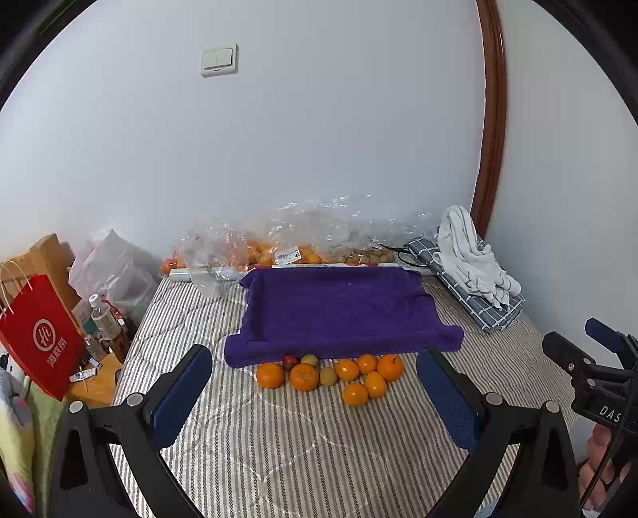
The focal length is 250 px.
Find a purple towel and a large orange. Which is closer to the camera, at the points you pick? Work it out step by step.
Purple towel: pixel (335, 312), depth ≈ 46.1 cm
Large orange: pixel (304, 376), depth ≈ 31.4 cm
Depths: 31.4 < 46.1
Closer to the camera: large orange
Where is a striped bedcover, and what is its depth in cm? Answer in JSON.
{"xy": [251, 452], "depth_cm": 23.8}
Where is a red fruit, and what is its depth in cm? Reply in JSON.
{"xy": [289, 362], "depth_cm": 34.6}
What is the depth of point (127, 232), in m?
0.553
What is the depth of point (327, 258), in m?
0.579
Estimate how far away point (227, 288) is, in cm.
50.9
